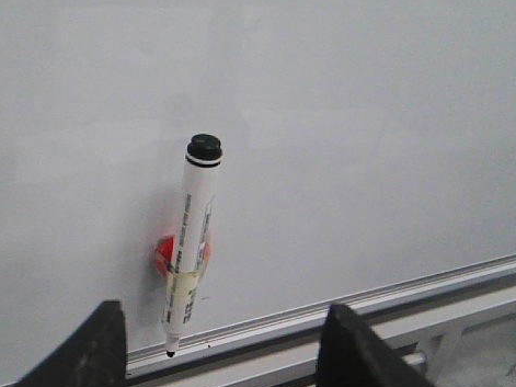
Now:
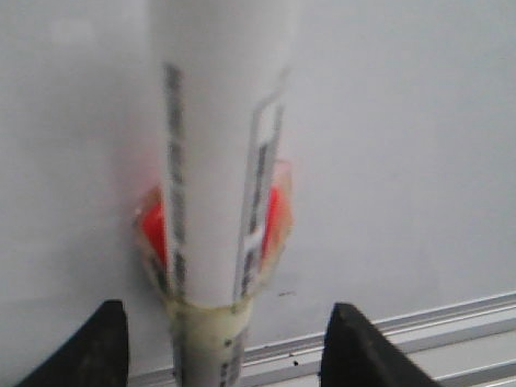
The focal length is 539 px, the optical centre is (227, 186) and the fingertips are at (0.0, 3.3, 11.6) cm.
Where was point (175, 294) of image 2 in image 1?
[175, 269]
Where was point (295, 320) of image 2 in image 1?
[209, 317]
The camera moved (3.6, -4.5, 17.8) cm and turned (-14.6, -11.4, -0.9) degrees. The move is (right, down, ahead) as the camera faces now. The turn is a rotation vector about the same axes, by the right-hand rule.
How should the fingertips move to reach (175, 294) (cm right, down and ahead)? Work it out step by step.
In image 1: (175, 269)
Lens distortion: small
Without the rotation = (175, 269) rotated by (14.6, 11.4, 0.9) degrees = (283, 130)
Parallax in y = 130 − 294 = -164 px
Pixels from centre = 130 − 186 = -56 px
Depth = (focal length × move down − pixels from centre × move ahead) ÷ parallax = (539 × (-4.5) − (-56) × 17.8) ÷ (-164) = (-2425.5 − (-996.8)) ÷ (-164) = -1428.7 ÷ (-164) = 8.7 cm
Right of the camera = (x − centre x) × depth ÷ focal length = (175 − 227) × 8.7 ÷ 539 = -0.8 cm
Down from the camera = (y − centre y) × depth ÷ focal length = (294 − 186) × 8.7 ÷ 539 = 1.7 cm
From the fingertips = (right, down, depth) − fingertips = (-0.8, 1.7, 8.7) − (0.0, 3.3, 11.6) = (-0.8, -1.6, -2.9) cm
Between the fingers? no
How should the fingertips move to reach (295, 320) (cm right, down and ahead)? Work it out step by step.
In image 1: (209, 317)
Lens distortion: small
Without the rotation = (209, 317) rotated by (14.6, 11.4, 0.9) degrees = (316, 178)
Parallax in y = 178 − 320 = -142 px
Pixels from centre = 178 − 186 = -8 px
Depth = (focal length × move down − pixels from centre × move ahead) ÷ parallax = (539 × (-4.5) − (-8) × 17.8) ÷ (-142) = (-2425.5 − (-142.4)) ÷ (-142) = -2283.1 ÷ (-142) = 16.1 cm
Right of the camera = (x − centre x) × depth ÷ focal length = (295 − 227) × 16.1 ÷ 539 = 2.0 cm
Down from the camera = (y − centre y) × depth ÷ focal length = (320 − 186) × 16.1 ÷ 539 = 4.0 cm
From the fingertips = (right, down, depth) − fingertips = (2.0, 4.0, 16.1) − (0.0, 3.3, 11.6) = (2.0, 0.7, 4.5) cm
Between the fingers? no
